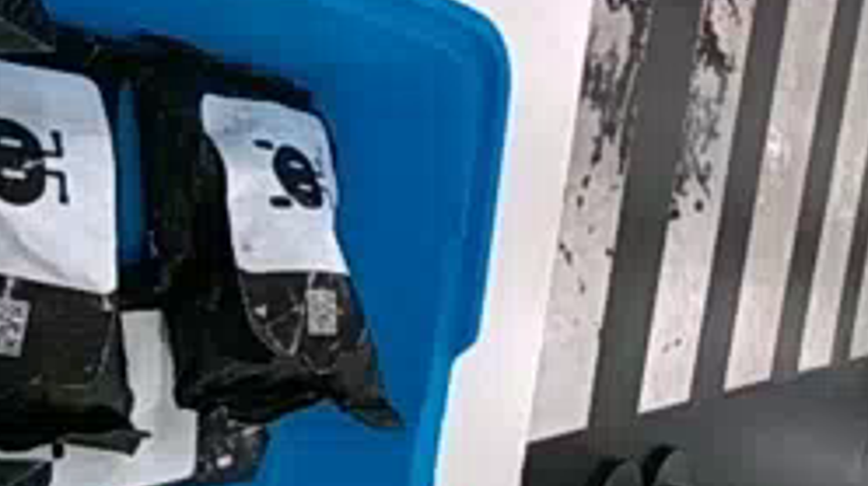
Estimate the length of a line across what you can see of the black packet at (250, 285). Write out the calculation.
True span ~ 12.6 cm
Endpoints: (192, 50), (283, 413)
Apparent span = sqrt((283 - 192)**2 + (413 - 50)**2) = 374 px
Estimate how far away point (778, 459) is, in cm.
354.0
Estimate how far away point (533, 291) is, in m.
0.445
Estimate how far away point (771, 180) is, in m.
2.903
